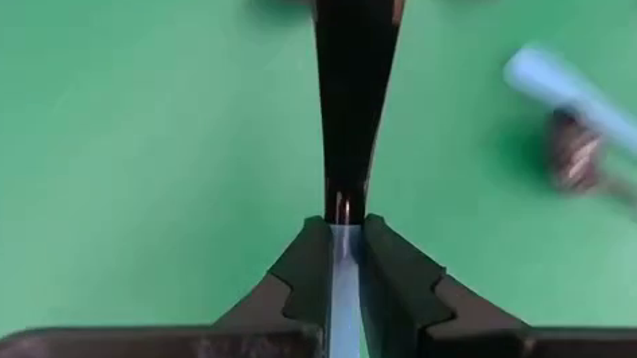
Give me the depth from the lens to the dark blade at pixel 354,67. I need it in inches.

I'd say 3.0 in.

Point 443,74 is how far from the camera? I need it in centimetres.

Its depth is about 23.0 cm.

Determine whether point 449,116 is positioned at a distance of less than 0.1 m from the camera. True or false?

False.

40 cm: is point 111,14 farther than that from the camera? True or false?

False.

